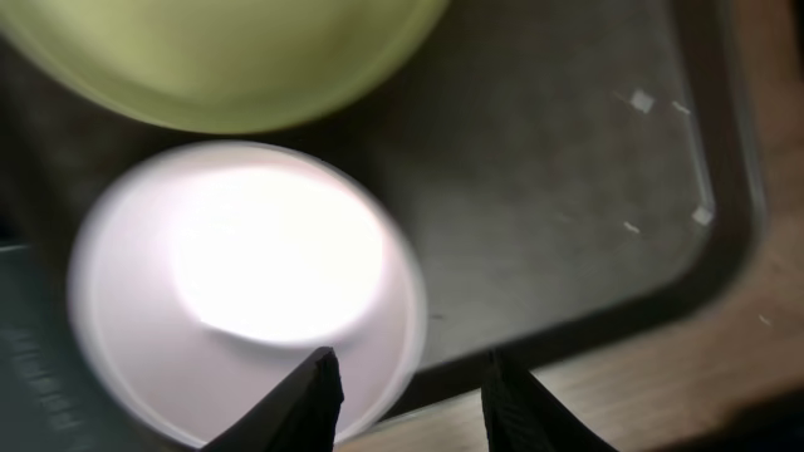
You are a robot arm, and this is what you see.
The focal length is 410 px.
Question: Is the black tray near [543, 186] left or right of the gripper, and by how much?
Answer: right 63 mm

Question: Give me the depth of the black tray near [543, 186].
Answer: 184 mm

Question: What's the approach-axis offset to the white bowl near [244, 263] from the fingertips?
Answer: 88 mm

